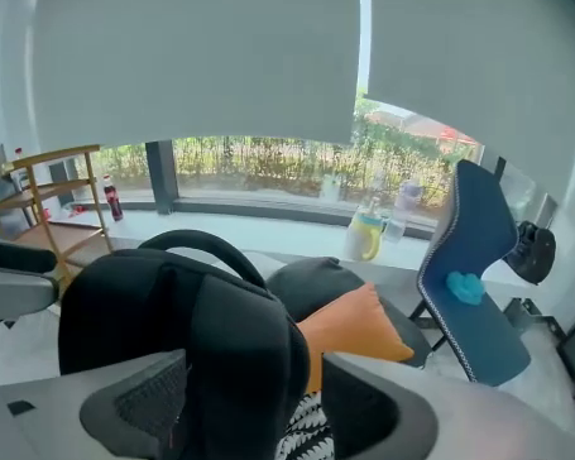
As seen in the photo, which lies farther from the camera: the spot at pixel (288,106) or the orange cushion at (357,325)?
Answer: The spot at pixel (288,106), it's more distant.
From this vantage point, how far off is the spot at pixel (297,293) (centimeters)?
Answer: Depth: 55.5 cm.
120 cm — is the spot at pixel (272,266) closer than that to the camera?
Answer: yes
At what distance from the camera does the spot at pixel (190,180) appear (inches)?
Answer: That's 40.3 in.
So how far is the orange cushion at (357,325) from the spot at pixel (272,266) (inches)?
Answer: The distance is about 13.7 in.
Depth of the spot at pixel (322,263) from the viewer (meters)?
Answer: It's roughly 0.631 m from the lens.
